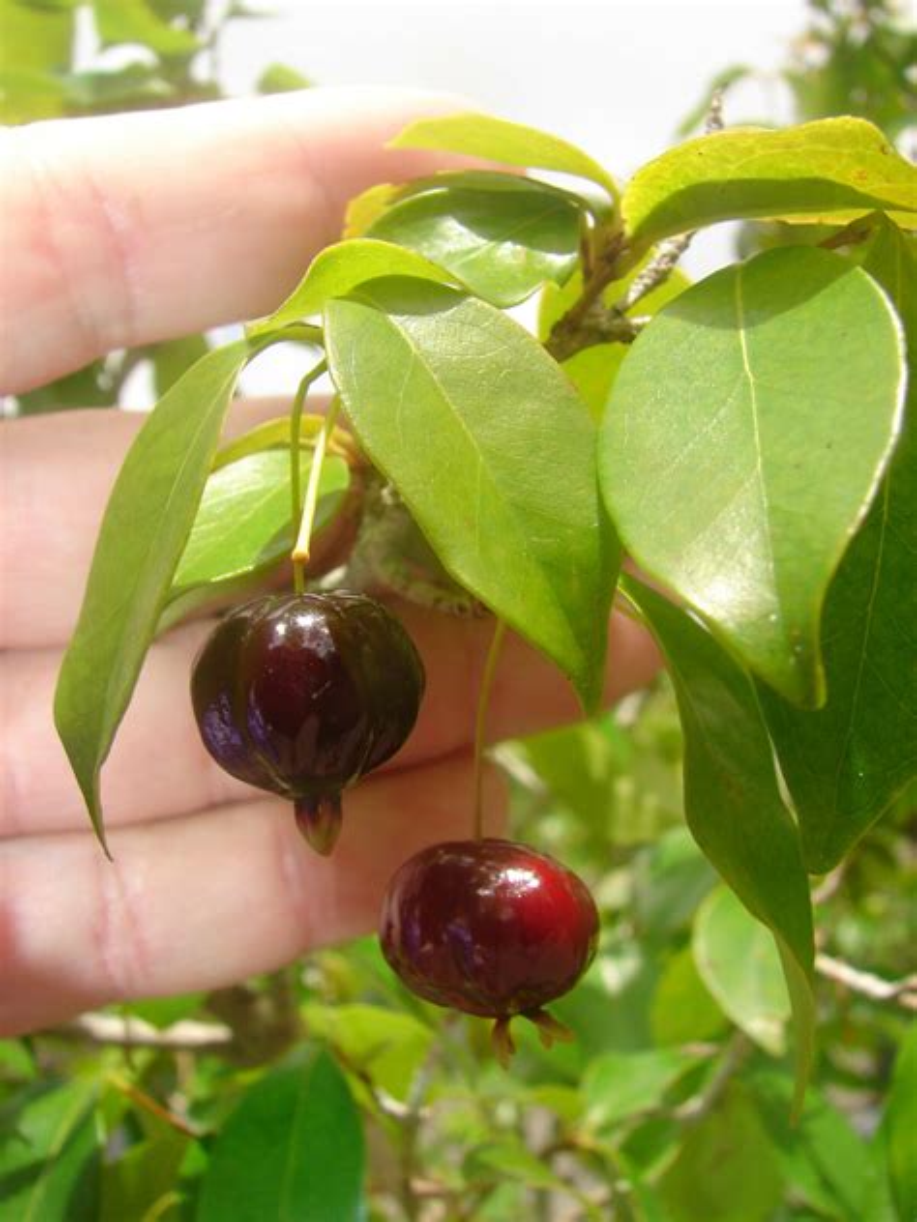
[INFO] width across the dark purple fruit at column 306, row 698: 17 mm
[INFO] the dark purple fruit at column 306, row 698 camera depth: 140 mm
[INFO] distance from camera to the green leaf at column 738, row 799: 147 mm
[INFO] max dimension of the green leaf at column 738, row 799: 42 mm
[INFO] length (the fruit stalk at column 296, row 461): 17 mm
